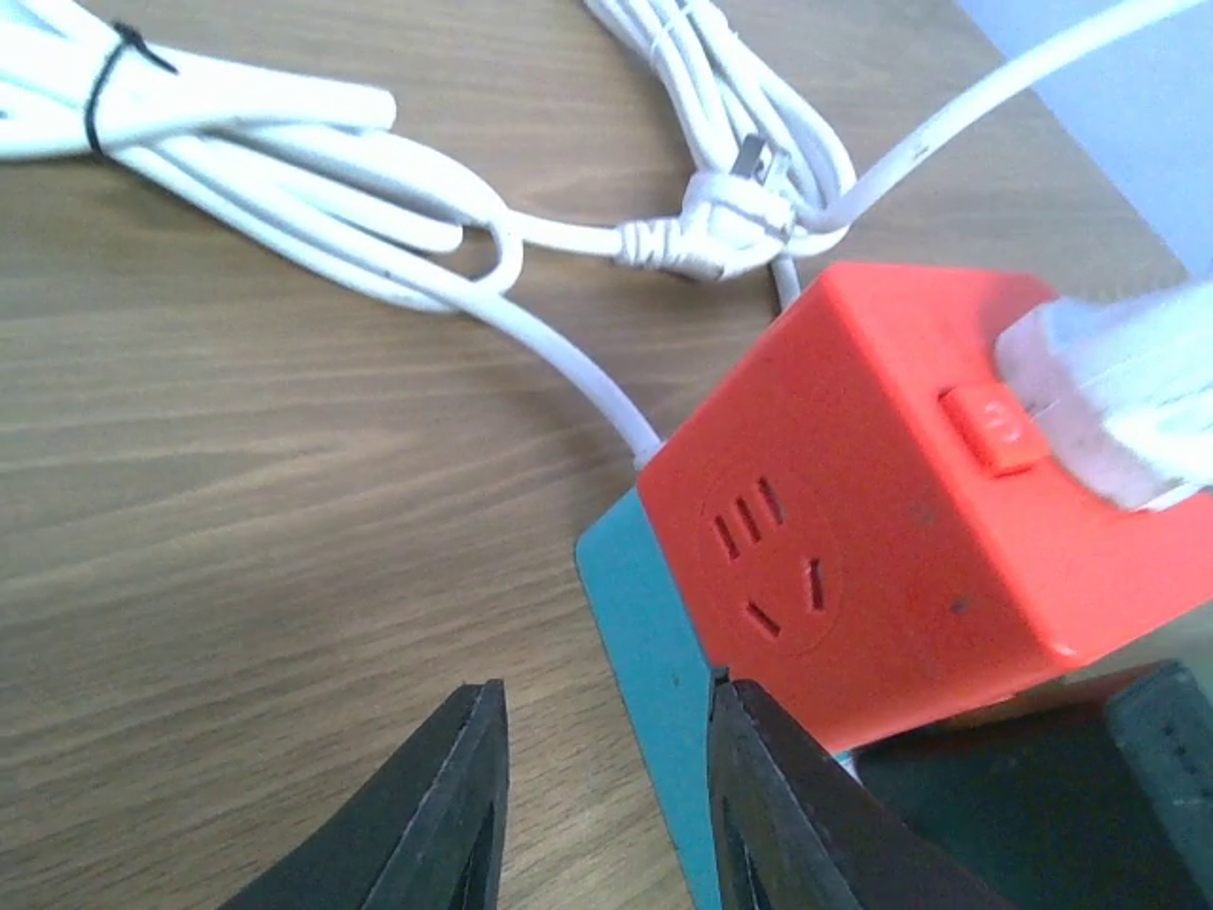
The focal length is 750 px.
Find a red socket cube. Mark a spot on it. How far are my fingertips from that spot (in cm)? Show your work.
Where the fingertips would meet: at (609, 729), depth ≈ 9.5 cm
Red socket cube: at (891, 514), depth ≈ 9.4 cm
Ahead = object depth − fingertip depth = 9.4 − 9.5 = -0.1 cm
Right of the fingertips ≈ 3.6 cm
Down from the fingertips ≈ -2.8 cm
Distance = √(ahead² + right² + down²) = √((-0.1)² + 3.6² + (-2.8)²) = 4.6 cm
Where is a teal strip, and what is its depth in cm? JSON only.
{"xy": [645, 626], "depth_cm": 14.4}
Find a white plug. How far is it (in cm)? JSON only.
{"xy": [1121, 393], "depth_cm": 9.2}
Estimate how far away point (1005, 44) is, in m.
0.561
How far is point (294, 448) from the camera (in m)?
0.152
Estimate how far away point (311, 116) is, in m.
0.158
